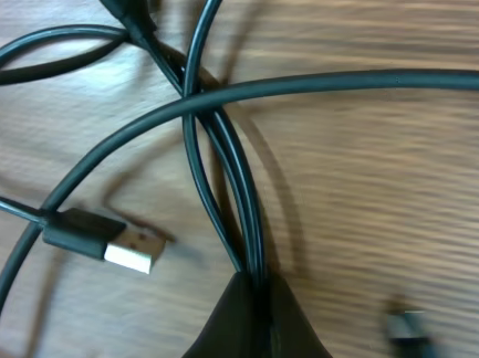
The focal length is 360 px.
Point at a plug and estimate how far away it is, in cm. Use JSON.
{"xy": [82, 231], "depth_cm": 9.6}
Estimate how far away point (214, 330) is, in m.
0.063
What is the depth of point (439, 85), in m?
0.081
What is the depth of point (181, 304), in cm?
10.3
